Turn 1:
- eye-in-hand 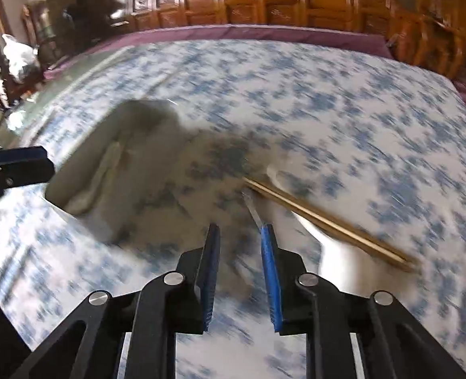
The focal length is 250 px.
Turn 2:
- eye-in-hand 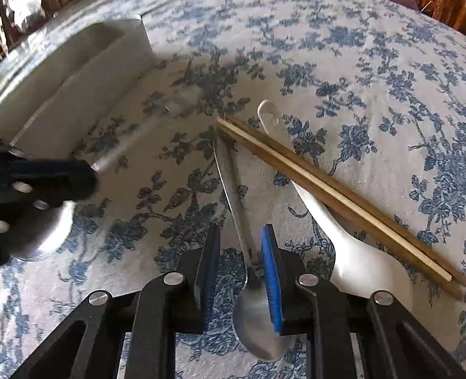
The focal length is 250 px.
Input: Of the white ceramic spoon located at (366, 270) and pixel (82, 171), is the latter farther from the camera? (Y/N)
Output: Y
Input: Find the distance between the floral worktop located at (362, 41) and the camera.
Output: 23.4 cm
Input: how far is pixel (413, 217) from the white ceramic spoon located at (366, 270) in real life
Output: 6.6 cm
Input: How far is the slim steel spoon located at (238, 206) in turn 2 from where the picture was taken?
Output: 14.8 cm
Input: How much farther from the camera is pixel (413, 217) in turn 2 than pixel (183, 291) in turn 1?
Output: 5.2 cm
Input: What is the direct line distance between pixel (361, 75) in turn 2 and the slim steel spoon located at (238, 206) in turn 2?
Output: 17.8 cm
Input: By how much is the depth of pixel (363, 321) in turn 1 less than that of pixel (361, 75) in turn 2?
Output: 13.6 cm
